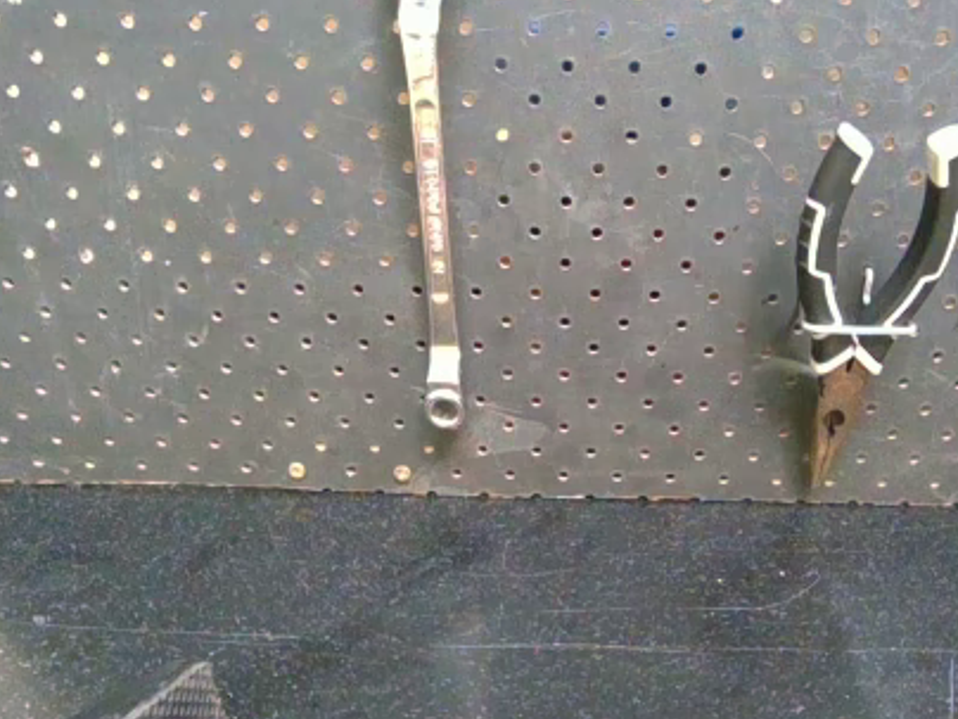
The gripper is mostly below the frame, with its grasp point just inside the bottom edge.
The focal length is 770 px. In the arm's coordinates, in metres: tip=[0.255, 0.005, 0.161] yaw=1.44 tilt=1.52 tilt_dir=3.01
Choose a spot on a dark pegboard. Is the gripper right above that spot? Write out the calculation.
Dark pegboard: at (115, 252)
Where the gripper would land: below the image
Gap right in the image ~ -0.215 m
Gap up in the image ~ 0.245 m
Image right, in the arm's axes = (cos(yaw), sin(yaw)) = (cos(1.44), sin(1.44)) = (0.130, 0.991)
Image up, in the arm's axes = (-sin(yaw), cos(yaw)) = (-0.991, 0.130)
Move = gap right * image right + gap up * image up = -0.215 * (0.130, 0.991) + 0.245 * (-0.991, 0.130) = (-0.271, -0.181) m
New position = tip + move = (0.255, 0.005) + (-0.271, -0.181) = (-0.016, -0.176) m
Length of the move = sqrt((-0.271)**2 + (-0.181)**2) = 0.326 m
Lined up (within 0.02 m)? 0.326 >= 0.02, so no
